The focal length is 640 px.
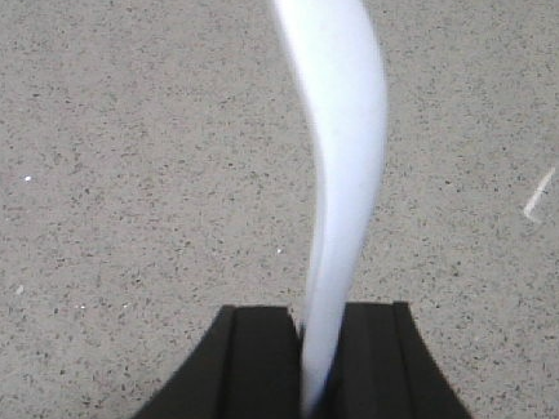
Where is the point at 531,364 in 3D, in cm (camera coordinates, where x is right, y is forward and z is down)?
(14.0, 35.3, 8.6)

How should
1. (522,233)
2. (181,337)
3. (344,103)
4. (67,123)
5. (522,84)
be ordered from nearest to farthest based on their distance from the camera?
(344,103), (181,337), (522,233), (67,123), (522,84)

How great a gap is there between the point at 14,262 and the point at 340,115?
33.0 cm

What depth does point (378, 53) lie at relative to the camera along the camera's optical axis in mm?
95

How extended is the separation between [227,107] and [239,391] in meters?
0.362

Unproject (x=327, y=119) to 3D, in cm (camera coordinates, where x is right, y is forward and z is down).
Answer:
(0.7, 8.8, -1.3)

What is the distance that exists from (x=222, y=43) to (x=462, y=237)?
225mm

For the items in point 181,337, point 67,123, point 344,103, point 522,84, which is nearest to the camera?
point 344,103

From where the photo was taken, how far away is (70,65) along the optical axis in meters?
0.455

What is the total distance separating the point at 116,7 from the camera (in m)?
0.488

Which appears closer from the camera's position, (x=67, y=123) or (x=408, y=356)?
(x=408, y=356)

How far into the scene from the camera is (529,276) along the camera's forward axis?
38.1cm

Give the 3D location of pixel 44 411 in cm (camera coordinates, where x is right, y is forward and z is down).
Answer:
(-11.7, 33.3, 10.2)

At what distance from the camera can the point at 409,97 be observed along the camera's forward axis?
0.452 m

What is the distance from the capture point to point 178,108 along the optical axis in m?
0.439

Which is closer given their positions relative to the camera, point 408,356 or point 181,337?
point 408,356

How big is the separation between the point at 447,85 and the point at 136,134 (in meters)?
0.223

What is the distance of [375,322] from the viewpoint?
0.357 ft

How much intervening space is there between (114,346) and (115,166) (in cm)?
11.8

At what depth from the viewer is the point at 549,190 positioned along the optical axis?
16.32 inches

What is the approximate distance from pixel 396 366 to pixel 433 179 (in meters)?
0.331

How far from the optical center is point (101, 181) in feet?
1.330
